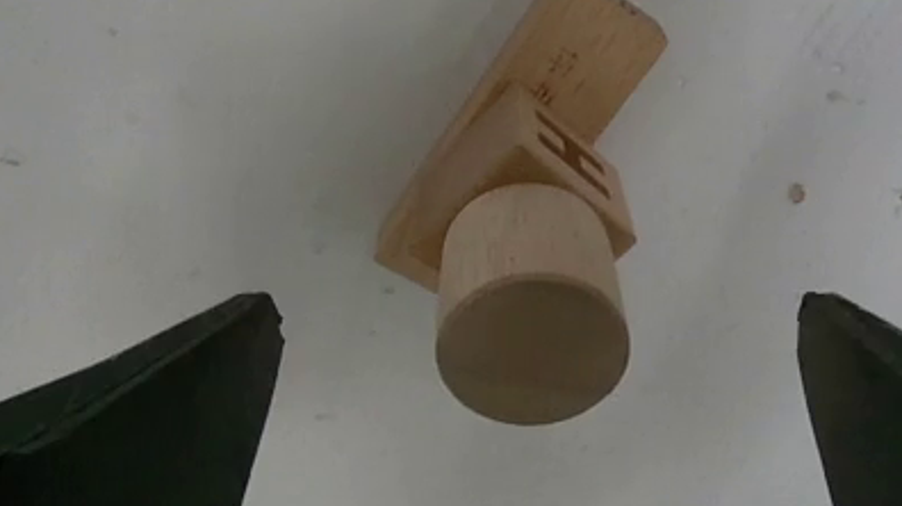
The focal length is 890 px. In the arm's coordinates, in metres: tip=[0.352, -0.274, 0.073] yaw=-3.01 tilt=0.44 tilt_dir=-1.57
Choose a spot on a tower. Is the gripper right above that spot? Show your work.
Tower: at (527, 215)
Going straight down, the gripper lands at: (531, 312)
Error right in the image ≈ 0.000 m
Error up in the image ≈ 0.017 m
Image right, in the arm's axes = (cos(yaw), sin(yaw)) = (cos(-3.01), sin(-3.01)) = (-0.991, -0.131)
Image up, in the arm's axes = (-sin(yaw), cos(yaw)) = (0.131, -0.991)
Move = error right × image right + error up × image up = 0.000 × (-0.991, -0.131) + 0.017 × (0.131, -0.991) = (0.002, -0.017) m
New position = tip + move = (0.352, -0.274) + (0.002, -0.017) = (0.354, -0.291) m
Length of the move = √(0.002² + (-0.017)²) = 0.017 m
Lined up (within 0.02 m)? 0.017 < 0.02, so yes
